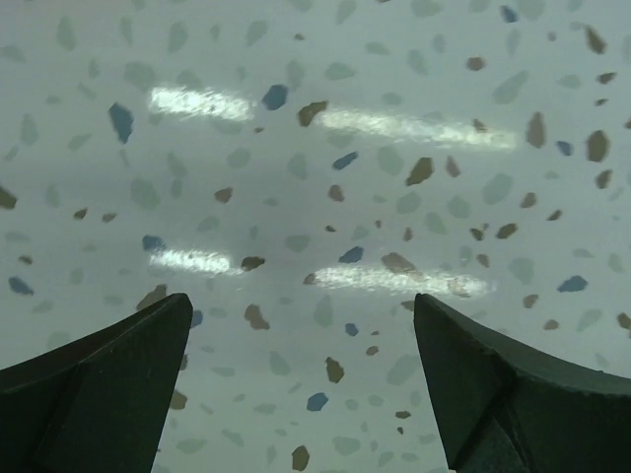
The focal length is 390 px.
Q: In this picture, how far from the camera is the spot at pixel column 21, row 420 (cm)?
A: Looks like 6.4 cm.
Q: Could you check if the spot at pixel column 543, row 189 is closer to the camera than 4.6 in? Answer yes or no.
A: no
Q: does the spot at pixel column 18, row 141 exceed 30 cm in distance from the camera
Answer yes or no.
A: no
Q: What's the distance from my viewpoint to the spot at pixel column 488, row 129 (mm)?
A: 228 mm or so.
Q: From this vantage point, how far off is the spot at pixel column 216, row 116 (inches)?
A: It's roughly 8.6 in from the lens.
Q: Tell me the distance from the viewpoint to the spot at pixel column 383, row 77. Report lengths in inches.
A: Roughly 8.7 in.
